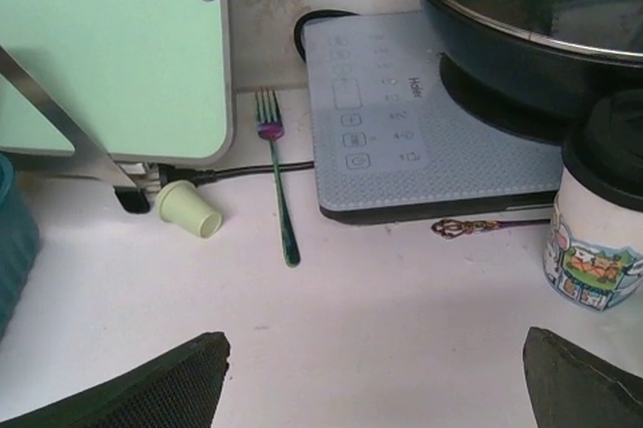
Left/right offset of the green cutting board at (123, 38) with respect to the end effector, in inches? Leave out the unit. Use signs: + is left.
+6.7
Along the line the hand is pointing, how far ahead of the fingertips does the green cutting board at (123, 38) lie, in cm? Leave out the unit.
27.9
